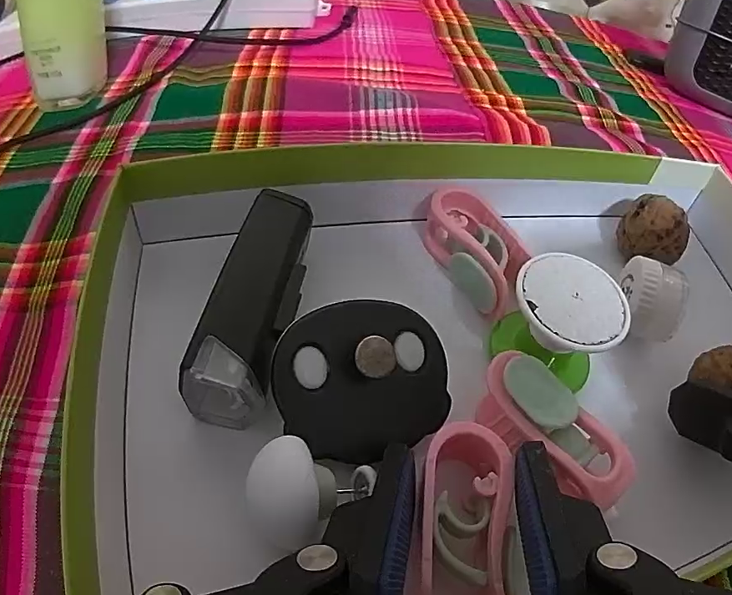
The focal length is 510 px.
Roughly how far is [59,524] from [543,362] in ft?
0.463

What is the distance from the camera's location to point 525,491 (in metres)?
0.095

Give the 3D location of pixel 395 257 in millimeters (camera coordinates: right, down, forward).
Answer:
(10, -14, 176)

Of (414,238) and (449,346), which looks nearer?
(449,346)

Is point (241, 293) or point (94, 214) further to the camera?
point (94, 214)

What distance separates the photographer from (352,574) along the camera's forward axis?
7.4cm

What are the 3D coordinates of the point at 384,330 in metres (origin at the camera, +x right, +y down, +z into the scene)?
(0.005, 0.008, 0.131)

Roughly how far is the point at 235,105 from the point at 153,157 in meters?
0.051

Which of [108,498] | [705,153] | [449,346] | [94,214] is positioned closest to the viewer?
[108,498]

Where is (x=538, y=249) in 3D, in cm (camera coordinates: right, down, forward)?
(6.5, -1.9, 18.6)

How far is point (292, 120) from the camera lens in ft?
0.749

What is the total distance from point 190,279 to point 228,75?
14.6 centimetres

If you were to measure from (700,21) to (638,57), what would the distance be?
8.3 cm

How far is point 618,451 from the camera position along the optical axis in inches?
4.45

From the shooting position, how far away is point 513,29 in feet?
1.155

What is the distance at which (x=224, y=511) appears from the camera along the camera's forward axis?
11.9cm

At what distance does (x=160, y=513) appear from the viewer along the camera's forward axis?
116 millimetres

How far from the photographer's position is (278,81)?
0.808ft

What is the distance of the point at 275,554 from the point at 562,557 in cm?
7.2

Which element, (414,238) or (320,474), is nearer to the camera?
(320,474)

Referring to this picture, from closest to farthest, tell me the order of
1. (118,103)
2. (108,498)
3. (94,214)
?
(108,498), (94,214), (118,103)

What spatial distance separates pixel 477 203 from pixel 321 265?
0.189 ft

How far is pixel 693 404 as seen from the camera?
0.402ft
